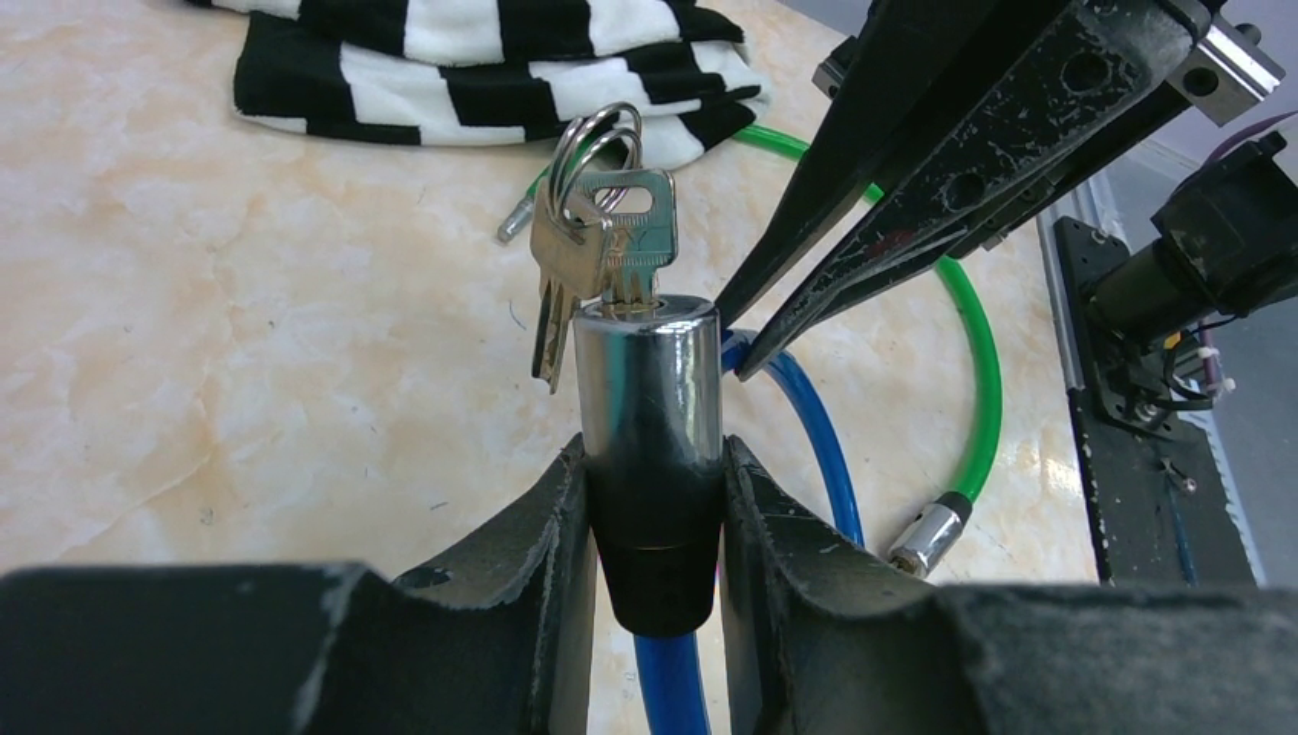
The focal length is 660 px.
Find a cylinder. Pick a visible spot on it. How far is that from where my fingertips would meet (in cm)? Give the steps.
Where the fingertips would meet: at (659, 453), depth ≈ 14.9 cm
Cylinder: at (646, 348), depth ≈ 10.0 cm
Forward = object depth − fingertip depth = 10.0 − 14.9 = -4.9 cm
Right of the fingertips ≈ -0.2 cm
Down from the fingertips ≈ -2.2 cm
Straight-line distance = √(forward² + right² + down²) = √((-4.9)² + (-0.2)² + (-2.2)²) = 5.4 cm
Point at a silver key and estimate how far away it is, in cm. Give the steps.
Location: (642, 248)
Opposite edges: (619, 170), (629, 301)
Size in pixels = √((629 − 619)² + (301 − 170)²) = 131 px
True size ≈ 2.2 cm
Distance from the camera = focal length × true size ÷ size in pixels = 660 × 2.2 ÷ 131 = 11.1 cm
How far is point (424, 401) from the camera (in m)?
0.296
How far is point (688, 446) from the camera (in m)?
0.107
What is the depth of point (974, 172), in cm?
14.8
